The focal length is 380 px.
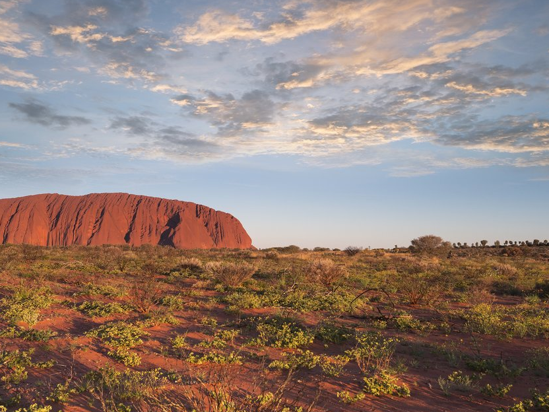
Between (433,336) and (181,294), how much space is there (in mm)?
7932

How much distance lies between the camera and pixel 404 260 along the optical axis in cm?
2769

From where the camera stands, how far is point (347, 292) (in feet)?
44.6

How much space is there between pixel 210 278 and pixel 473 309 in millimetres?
9487

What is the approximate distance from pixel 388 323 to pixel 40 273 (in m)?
14.1

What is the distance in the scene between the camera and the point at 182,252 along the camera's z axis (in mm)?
34438

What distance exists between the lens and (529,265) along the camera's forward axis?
1004 inches

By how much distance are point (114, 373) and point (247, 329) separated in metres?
3.53

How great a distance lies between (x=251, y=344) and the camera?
757 cm

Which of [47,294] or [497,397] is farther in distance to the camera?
[47,294]

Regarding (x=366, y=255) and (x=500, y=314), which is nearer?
(x=500, y=314)

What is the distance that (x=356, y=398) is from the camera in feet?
17.1

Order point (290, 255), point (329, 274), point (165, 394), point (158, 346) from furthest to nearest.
point (290, 255)
point (329, 274)
point (158, 346)
point (165, 394)

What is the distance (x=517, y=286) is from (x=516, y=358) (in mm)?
10419

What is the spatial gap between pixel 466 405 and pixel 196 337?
5069mm

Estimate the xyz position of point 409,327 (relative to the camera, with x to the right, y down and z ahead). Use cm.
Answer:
(321, 292, 921)

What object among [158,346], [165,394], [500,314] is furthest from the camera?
[500,314]

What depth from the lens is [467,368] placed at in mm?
6717

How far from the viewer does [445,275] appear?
1936 cm

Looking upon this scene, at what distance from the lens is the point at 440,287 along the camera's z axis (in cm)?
1453

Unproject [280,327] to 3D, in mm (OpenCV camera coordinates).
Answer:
(117, 2782, 8611)

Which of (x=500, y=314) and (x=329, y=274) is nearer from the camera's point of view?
(x=500, y=314)

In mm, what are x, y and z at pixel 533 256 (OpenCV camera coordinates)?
(23619, 4669, 36039)
